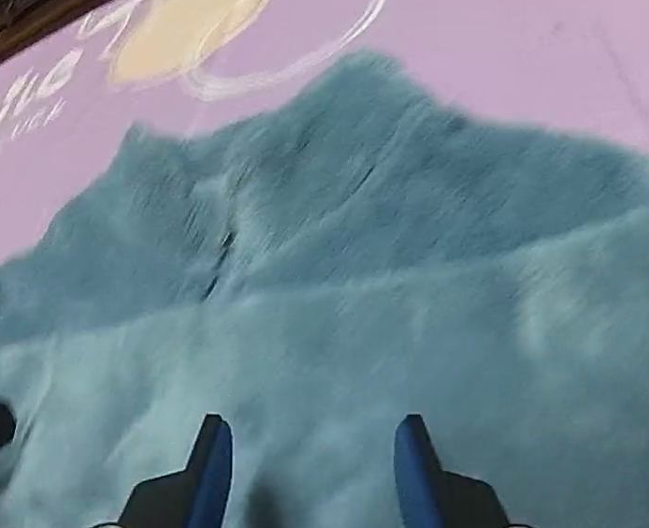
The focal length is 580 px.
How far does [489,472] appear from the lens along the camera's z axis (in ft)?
0.42

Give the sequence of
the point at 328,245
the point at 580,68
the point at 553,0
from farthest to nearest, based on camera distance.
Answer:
the point at 553,0, the point at 580,68, the point at 328,245

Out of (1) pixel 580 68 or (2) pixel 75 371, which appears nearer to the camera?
(2) pixel 75 371

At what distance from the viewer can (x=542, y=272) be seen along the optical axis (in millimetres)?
157

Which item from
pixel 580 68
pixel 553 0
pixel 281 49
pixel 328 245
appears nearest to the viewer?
pixel 328 245

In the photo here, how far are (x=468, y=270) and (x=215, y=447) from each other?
0.317 ft

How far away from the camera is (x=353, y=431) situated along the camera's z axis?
151 mm

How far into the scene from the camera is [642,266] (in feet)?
0.47

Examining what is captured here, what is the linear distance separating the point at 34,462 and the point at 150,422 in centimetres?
5.0

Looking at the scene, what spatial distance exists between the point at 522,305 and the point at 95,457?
5.64 inches

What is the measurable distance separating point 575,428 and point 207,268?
14.9cm

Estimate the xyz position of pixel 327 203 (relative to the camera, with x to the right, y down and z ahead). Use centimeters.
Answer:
(0.1, -2.2, 20.6)

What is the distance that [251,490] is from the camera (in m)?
0.15

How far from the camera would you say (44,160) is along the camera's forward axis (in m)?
0.39

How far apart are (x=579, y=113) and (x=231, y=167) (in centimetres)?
14.5

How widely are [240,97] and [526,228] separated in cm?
21.0

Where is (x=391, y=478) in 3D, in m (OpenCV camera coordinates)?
(0.017, 0.054, 0.137)

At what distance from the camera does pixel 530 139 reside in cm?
18.6

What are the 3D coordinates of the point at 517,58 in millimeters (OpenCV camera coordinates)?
(93, -99, 253)

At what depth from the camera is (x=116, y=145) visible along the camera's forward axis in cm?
35.7

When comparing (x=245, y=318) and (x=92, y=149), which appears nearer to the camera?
(x=245, y=318)

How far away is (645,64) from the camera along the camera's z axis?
0.720 feet

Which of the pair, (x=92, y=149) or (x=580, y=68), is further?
(x=92, y=149)
